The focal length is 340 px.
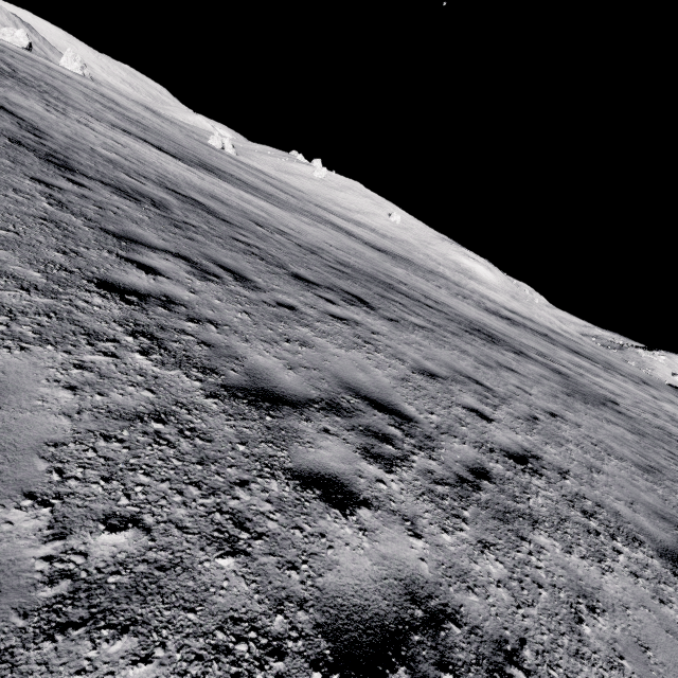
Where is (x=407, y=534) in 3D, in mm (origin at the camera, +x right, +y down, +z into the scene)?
(539, 1541, 2672)

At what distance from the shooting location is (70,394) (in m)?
2.33

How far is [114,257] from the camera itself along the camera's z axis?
4668mm

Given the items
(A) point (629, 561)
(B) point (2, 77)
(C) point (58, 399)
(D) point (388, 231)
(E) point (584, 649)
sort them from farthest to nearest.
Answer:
(D) point (388, 231) → (B) point (2, 77) → (A) point (629, 561) → (E) point (584, 649) → (C) point (58, 399)

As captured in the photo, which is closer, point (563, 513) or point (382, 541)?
point (382, 541)

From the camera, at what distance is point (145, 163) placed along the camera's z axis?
45.9 ft

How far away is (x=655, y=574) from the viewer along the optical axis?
12.8 ft

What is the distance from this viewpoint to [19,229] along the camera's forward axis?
4098mm

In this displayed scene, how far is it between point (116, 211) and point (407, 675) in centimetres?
795

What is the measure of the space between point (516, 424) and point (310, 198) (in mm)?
66560

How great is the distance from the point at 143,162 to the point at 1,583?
16.5 m

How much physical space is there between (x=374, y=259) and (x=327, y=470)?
72.4ft

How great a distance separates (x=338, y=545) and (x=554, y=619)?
187 centimetres

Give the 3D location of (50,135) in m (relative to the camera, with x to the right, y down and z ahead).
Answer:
(-8.64, -6.10, 10.14)

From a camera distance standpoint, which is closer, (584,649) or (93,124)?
(584,649)

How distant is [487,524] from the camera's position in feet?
10.8

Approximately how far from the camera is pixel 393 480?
3.21 meters

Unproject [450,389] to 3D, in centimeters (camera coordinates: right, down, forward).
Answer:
(212, 96, 644)

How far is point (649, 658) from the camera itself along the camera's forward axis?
2719 millimetres

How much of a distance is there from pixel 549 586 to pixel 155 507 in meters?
3.24

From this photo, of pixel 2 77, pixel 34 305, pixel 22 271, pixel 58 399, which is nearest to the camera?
pixel 58 399

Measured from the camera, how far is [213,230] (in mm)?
9039

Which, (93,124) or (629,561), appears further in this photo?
(93,124)
